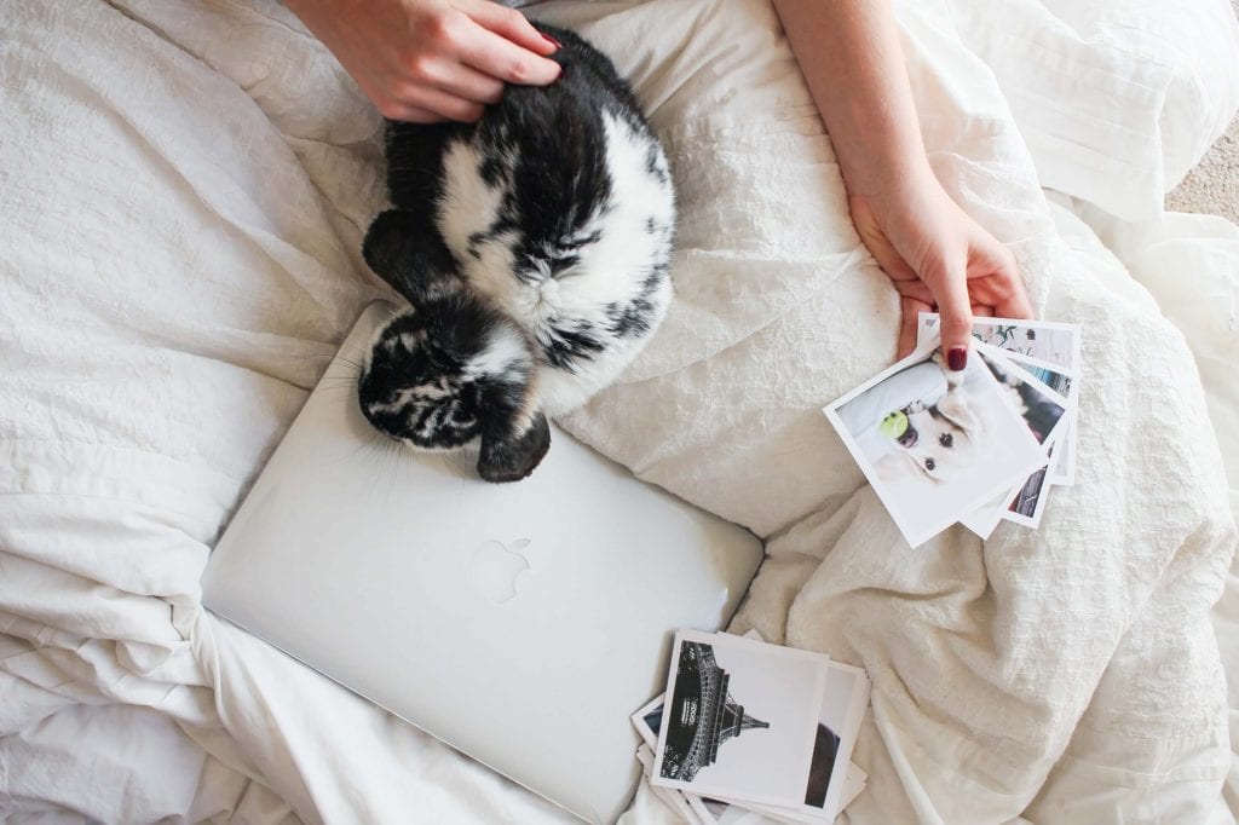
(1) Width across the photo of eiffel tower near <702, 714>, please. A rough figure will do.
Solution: 91 mm
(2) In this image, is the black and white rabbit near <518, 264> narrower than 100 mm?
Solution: no
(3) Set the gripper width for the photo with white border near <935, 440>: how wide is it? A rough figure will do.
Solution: 118 mm
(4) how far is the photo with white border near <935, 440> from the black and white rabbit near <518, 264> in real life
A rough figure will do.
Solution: 288 mm
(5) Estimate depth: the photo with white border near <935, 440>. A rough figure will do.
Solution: 626 mm
